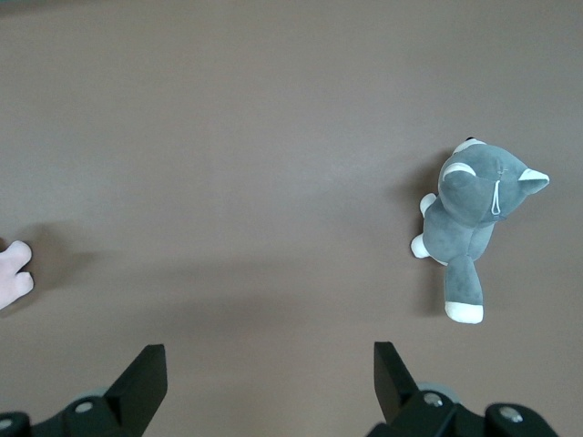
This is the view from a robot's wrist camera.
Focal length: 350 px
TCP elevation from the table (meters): 0.46
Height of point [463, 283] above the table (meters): 0.11
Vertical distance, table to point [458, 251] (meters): 0.09
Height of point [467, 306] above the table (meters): 0.12
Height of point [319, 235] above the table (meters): 0.00
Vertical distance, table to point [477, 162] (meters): 0.14
